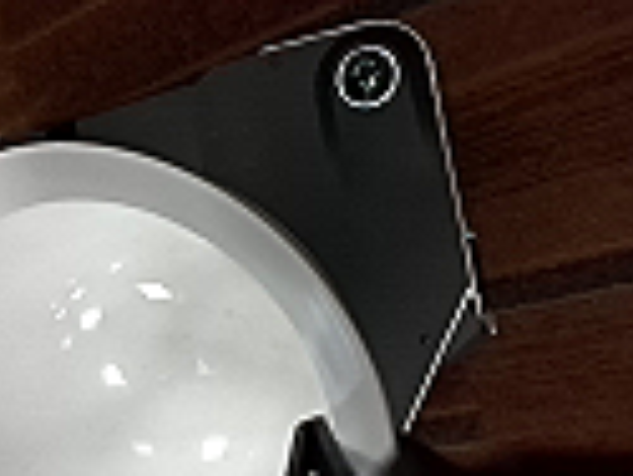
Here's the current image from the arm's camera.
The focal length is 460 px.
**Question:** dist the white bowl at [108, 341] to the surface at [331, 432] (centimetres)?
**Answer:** Roughly 8.5cm.

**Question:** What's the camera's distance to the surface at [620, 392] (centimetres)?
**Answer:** Roughly 65.0cm.

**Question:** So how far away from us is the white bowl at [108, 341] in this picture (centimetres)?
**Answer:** I'd say 15.4cm.

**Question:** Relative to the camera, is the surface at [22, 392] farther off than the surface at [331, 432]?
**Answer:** Yes.

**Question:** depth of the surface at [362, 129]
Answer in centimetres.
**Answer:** Estimated at 40.6cm.

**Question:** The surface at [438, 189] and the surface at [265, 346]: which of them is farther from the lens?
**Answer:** Looks like the surface at [438, 189].

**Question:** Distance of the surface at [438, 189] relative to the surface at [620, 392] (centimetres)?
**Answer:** roughly 46.5cm

